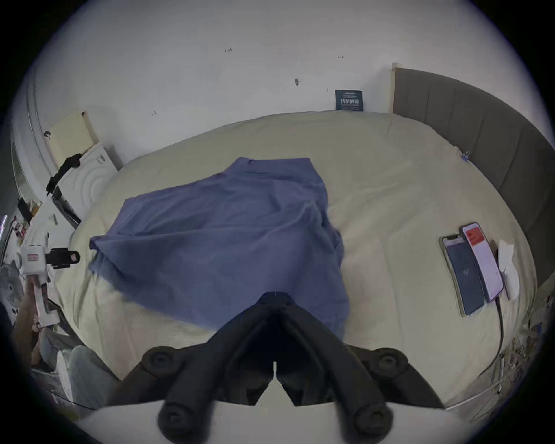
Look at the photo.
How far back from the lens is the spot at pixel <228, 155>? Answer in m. 0.476 metres
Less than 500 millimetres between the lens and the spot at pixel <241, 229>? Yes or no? yes
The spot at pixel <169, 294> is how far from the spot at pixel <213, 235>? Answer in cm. 11.7 centimetres
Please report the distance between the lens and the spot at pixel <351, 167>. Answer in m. 0.329 metres
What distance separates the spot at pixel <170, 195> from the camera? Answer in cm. 36.0 centimetres
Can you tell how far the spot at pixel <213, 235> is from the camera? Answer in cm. 24.5 centimetres
